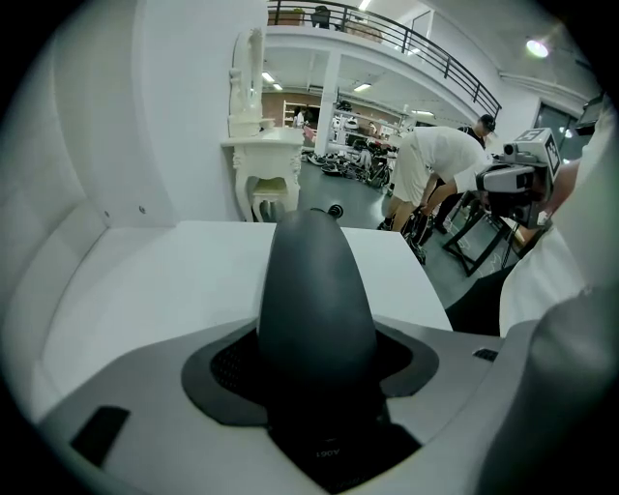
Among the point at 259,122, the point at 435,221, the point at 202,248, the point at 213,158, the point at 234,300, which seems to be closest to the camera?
the point at 234,300

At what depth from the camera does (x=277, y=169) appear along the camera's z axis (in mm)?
780

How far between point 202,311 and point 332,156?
3.456m

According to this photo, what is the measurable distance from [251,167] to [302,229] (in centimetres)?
86.4

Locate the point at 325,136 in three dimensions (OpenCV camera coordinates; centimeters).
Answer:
(32.2, -232.3, 263.5)

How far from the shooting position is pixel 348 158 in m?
2.970

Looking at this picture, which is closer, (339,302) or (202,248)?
(339,302)

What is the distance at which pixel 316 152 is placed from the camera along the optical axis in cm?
289.2

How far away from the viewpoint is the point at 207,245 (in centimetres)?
16.3

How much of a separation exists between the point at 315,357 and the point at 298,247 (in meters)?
0.063

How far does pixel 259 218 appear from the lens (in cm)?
109.7

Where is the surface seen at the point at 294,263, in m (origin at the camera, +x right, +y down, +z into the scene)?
(-0.009, 0.010, 0.086)

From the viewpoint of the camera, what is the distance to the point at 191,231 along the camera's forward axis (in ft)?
0.577

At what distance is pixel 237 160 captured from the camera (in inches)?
28.02

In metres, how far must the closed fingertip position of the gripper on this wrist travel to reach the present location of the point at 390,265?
0.118

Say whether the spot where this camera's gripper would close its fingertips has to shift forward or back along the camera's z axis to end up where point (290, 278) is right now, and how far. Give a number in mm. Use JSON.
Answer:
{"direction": "back", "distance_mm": 30}

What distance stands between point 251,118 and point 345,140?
3.355 metres

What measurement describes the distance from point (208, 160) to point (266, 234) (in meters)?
0.657

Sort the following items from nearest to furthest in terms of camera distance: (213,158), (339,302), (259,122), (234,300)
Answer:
(339,302), (234,300), (213,158), (259,122)

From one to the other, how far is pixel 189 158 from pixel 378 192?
7.948ft

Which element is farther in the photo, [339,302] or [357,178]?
[357,178]

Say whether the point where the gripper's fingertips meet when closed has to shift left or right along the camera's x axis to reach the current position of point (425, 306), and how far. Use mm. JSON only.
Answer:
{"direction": "right", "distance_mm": 122}

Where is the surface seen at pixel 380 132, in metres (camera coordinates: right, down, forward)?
(1.683, -2.737, 2.767)

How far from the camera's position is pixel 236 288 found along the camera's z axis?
13.1 centimetres

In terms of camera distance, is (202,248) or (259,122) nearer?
(202,248)

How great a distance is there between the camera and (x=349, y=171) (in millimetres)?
2399

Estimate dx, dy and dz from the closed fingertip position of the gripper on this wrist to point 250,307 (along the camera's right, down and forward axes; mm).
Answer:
(-62, 1, 11)
